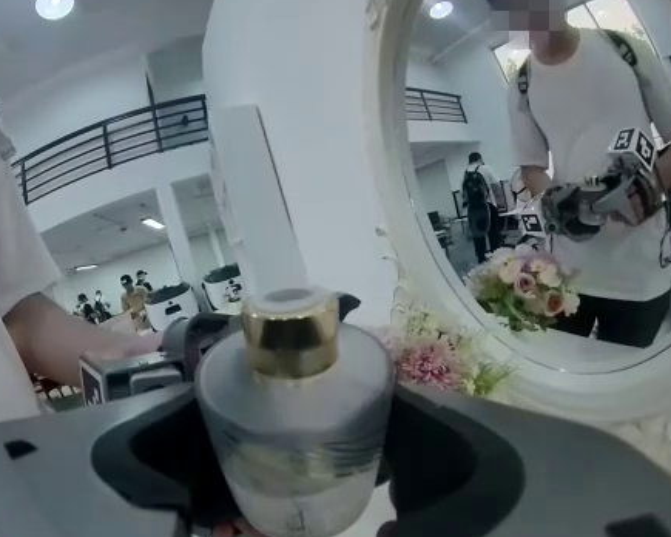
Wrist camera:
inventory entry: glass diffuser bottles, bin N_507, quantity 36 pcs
How far would I have to move to get from the spot at (514,298) to the spot at (253,269) in a straight line, in cm? No need to be exact. -> Approximately 93cm.
which is nearer, the spot at (309,273) or the bottle at (292,426) -> The bottle at (292,426) is closer.
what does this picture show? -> a gripper is holding a clear glass bottle with a gold collar in front of a white-framed mirror in a bright indoor space.
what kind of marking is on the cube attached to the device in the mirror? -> black and white square marker patterns
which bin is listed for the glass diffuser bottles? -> the glass diffuser bottles are listed in bin N_507.
Depth estimate for the gold cap at (289,330), please. (in cm) No need to be exact. -> Roughly 6cm.
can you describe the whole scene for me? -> a clear bottle is held between dark gripper jaws in the foreground, with flowers and an ornate white mirror to the right. the mirror reflects a person in a white t-shirt wearing straps and holding a device. behind on the left there's a large white room with a black-railed balcony and a few people in the distance.
